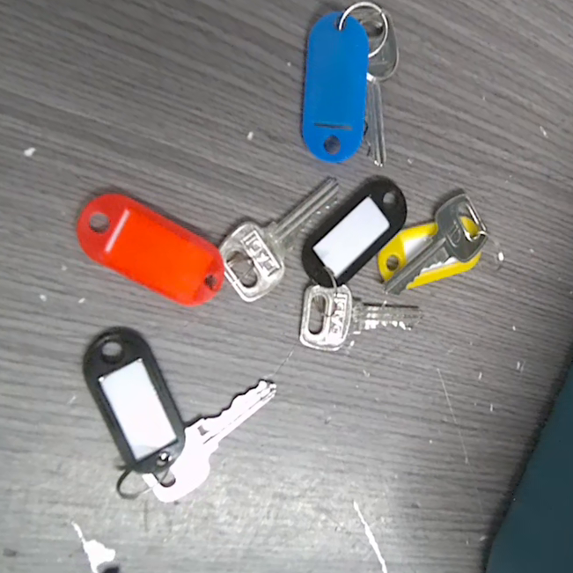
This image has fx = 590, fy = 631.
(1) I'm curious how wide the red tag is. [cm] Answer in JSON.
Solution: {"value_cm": 2.2}
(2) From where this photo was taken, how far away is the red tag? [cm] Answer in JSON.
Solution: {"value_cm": 19.2}
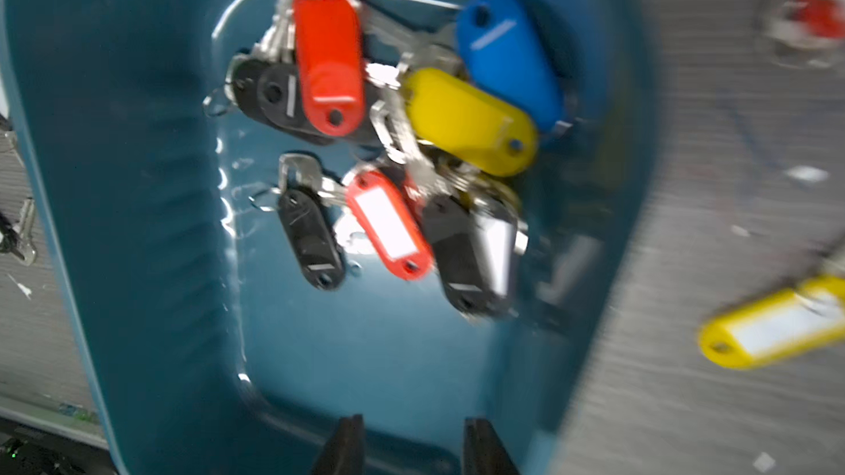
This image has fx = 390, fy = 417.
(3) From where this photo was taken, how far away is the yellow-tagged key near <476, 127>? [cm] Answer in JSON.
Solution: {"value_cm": 12.4}
